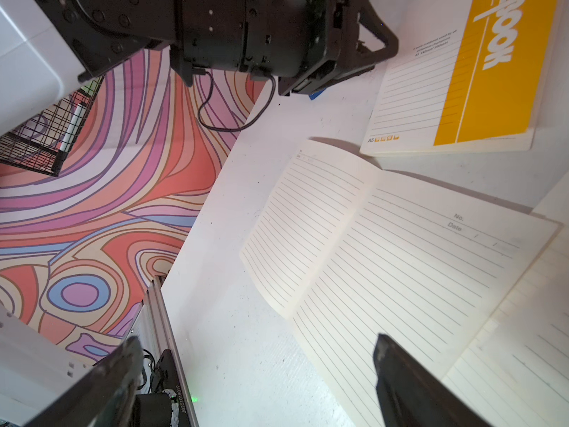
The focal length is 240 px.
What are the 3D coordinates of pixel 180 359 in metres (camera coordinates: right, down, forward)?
(-0.190, 0.247, 0.415)

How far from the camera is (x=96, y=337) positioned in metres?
0.559

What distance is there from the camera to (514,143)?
8.49 inches

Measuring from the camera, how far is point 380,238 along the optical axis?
0.261m

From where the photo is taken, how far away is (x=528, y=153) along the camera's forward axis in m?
0.209

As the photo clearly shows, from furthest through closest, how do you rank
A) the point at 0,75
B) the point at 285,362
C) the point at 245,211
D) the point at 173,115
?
the point at 173,115 > the point at 245,211 > the point at 285,362 > the point at 0,75

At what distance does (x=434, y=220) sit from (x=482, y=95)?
0.118m

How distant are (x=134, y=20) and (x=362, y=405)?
33.2 centimetres

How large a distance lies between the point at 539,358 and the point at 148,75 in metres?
0.630

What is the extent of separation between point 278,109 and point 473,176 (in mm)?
345

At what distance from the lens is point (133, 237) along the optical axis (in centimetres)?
53.8

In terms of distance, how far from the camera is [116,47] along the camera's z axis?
14.8 centimetres

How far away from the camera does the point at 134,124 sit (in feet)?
1.548

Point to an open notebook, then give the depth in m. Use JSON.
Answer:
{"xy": [392, 251], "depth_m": 0.250}

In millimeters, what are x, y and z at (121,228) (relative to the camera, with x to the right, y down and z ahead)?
(-378, 32, 517)

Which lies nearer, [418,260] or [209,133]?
[418,260]

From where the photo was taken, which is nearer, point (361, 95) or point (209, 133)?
point (361, 95)

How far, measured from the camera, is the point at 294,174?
38.1 cm
